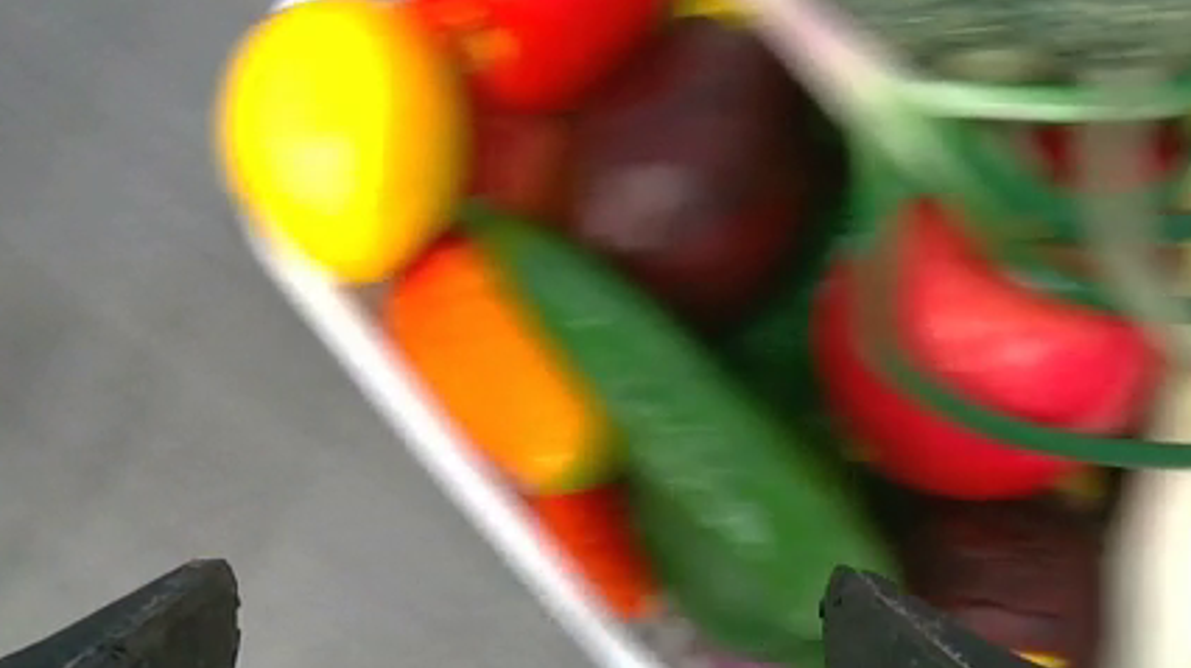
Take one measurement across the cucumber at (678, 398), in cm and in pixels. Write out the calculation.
True size ≈ 3.0 cm
Endpoints: (627, 450), (716, 360)
Size in pixels = sqrt((716 - 627)^2 + (450 - 360)^2) = 127 px
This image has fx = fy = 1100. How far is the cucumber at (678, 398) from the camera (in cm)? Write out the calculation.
Depth = focal length * true size / size in pixels = 1100 * 3.0 / 127 = 26.0 cm
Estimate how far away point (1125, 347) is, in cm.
24.8
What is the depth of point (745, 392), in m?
0.265
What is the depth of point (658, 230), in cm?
28.1
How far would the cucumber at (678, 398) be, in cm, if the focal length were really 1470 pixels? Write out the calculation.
Depth = focal length * true size / size in pixels = 1470 * 3.0 / 127 = 34.7 cm
